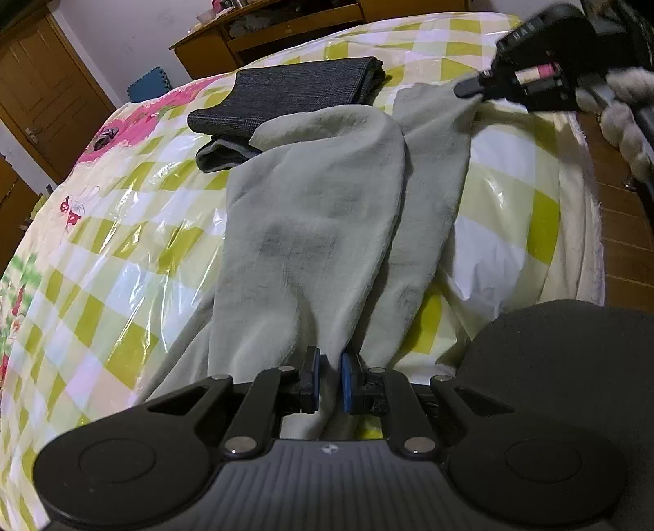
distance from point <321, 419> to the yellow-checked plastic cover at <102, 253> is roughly 38.8 cm
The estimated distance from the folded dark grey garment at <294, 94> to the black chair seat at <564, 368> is 39.5 cm.
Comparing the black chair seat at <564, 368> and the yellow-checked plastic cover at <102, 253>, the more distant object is the yellow-checked plastic cover.
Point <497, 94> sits 18.4 cm from the camera.
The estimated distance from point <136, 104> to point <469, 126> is 134.6 cm.
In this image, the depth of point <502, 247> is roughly 18.4 cm.
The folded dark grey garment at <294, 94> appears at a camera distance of 33.9 cm.
